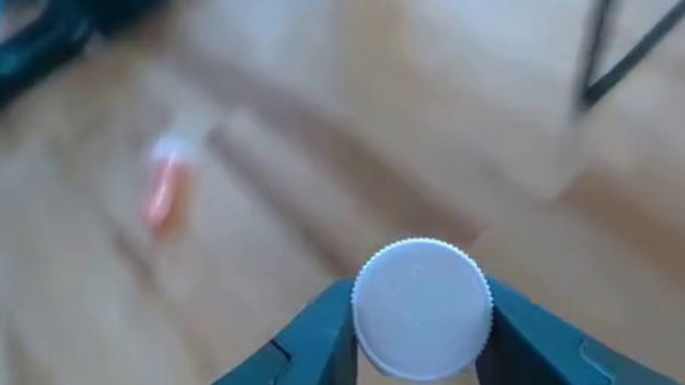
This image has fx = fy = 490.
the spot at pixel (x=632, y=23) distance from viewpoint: 0.371 m.
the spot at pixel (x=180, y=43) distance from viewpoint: 0.510 m.
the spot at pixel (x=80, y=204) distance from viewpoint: 0.421 m.
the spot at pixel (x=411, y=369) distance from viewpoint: 0.086 m.
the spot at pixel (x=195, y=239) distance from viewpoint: 0.368 m.
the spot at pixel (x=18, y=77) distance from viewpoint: 0.530 m.
